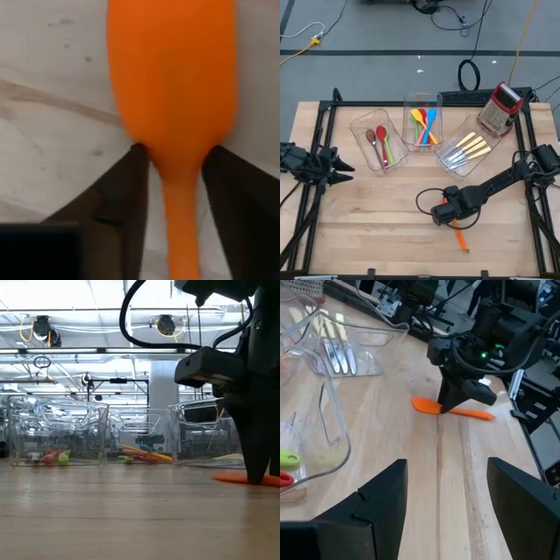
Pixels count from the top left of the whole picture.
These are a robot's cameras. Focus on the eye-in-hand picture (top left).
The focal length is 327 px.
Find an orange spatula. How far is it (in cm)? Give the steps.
Position in the image: (174, 37)
Edges: (119, 112), (237, 109)
Apparent span = sqrt((237 - 119)^2 + (112 - 109)^2) = 118 px
Real span: about 3.7 cm
Distance from the camera = focal length * real span / apparent span = 327 * 3.7 / 118 = 10.3 cm
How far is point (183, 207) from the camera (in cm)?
11.0
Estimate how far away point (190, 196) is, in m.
0.11
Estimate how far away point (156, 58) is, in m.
0.10
